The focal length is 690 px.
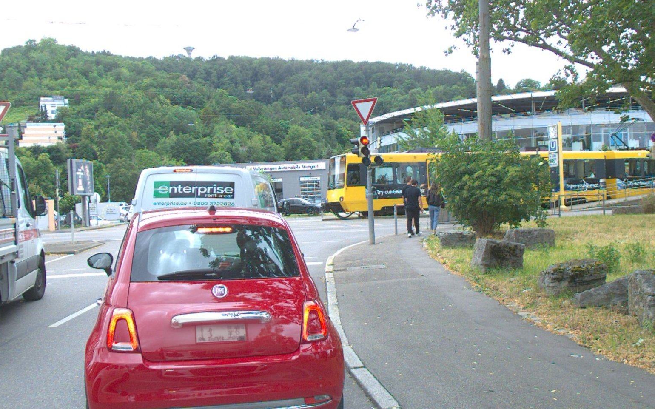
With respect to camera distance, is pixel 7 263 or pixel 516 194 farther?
pixel 516 194

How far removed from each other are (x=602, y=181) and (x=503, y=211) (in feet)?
94.9

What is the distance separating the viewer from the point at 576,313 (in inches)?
313

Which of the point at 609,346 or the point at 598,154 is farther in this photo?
the point at 598,154

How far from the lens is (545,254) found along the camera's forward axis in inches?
515

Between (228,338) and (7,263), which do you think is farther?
(7,263)

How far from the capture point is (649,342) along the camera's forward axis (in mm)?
6295

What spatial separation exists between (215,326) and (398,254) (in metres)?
12.1

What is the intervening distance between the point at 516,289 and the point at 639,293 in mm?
2342

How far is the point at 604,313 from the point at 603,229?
1241 centimetres

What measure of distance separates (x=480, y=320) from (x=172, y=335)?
4976mm

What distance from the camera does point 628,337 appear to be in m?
6.58

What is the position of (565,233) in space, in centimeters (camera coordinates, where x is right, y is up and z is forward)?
(644, -76, 1863)

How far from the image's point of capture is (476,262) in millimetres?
11813

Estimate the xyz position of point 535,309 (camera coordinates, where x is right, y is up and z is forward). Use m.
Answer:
(2.58, -1.24, 8.50)

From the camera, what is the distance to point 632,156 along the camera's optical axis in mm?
44626

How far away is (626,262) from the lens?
1182cm

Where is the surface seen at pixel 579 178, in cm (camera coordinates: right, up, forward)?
(1562, 152, 4278)

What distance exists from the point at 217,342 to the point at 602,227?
59.9 ft

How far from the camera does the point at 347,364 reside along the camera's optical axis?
4.23m

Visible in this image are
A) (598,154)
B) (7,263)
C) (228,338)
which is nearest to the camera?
(228,338)

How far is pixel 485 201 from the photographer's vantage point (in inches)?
692

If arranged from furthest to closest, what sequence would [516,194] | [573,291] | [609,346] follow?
1. [516,194]
2. [573,291]
3. [609,346]
